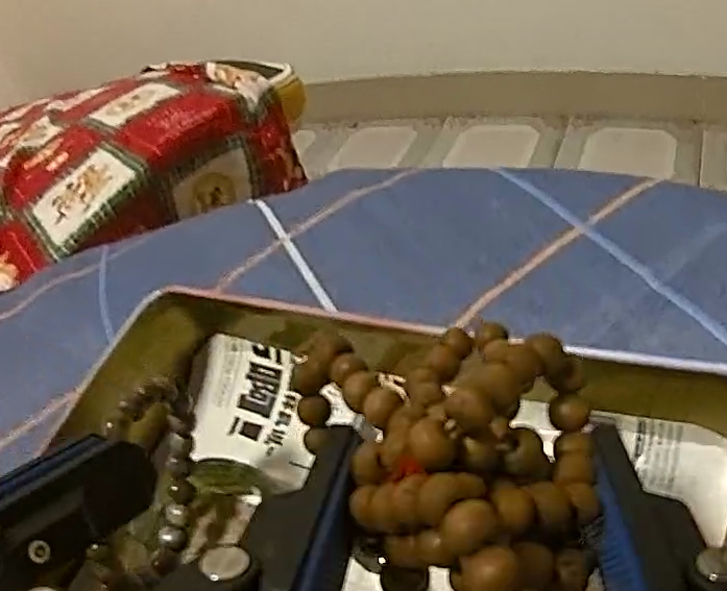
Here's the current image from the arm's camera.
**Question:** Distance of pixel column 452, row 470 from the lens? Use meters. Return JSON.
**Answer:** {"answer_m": 0.098}

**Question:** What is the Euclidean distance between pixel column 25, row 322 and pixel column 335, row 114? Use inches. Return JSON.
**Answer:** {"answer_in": 54.1}

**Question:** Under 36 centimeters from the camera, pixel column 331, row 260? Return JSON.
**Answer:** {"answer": true}

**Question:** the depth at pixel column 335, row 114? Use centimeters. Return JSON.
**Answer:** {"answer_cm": 159.2}

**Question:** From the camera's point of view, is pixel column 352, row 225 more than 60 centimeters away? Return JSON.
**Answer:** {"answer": false}

